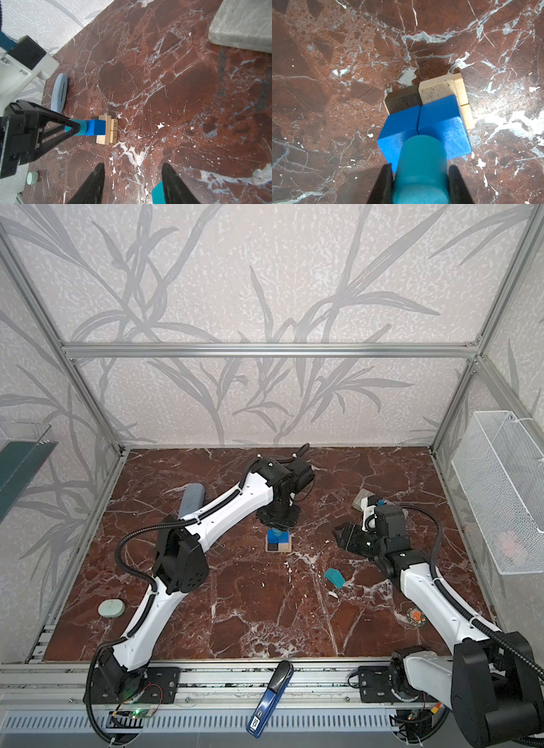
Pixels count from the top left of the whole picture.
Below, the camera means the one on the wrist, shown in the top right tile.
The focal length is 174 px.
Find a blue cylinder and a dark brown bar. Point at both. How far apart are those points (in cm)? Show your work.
Blue cylinder: at (421, 178), depth: about 8.2 cm
Dark brown bar: at (403, 100), depth: about 14.3 cm
Offset across the image: about 3.1 cm
Depth offset = 14.3 - 8.2 = 6.1 cm
Straight-line distance = sqrt(offset across the image^2 + depth offset^2) = sqrt(3.1^2 + 6.1^2) = 6.8 cm
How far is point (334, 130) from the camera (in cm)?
19.3
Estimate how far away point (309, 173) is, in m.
0.217
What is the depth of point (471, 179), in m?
0.204
